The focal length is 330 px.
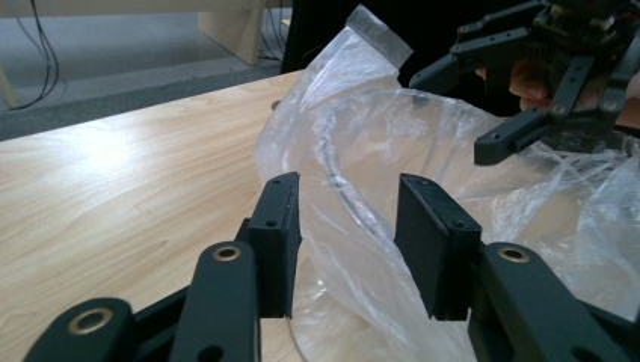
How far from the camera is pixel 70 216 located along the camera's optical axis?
0.886ft

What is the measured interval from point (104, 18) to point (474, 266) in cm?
248.1

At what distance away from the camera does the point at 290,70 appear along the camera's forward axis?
5.356 feet

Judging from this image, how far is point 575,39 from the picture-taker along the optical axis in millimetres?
198

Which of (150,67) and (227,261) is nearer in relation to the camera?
(227,261)

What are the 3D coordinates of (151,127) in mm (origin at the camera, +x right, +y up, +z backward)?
(-194, 62, -376)

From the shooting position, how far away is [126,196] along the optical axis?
298 mm

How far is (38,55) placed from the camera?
4.976ft

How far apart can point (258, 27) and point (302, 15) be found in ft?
1.565

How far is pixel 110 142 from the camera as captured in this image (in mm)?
341

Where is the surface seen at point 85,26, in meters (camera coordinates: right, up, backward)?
(-1.310, 0.865, -1.813)

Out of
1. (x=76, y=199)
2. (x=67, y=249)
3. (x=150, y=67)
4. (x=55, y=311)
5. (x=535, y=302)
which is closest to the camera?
(x=535, y=302)

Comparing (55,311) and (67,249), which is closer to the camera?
(55,311)

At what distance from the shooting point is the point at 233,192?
333 millimetres

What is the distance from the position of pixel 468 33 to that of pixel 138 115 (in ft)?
1.168

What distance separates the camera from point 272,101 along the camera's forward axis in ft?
1.578

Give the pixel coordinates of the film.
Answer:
(355, 204)

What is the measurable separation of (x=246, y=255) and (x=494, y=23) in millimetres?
254
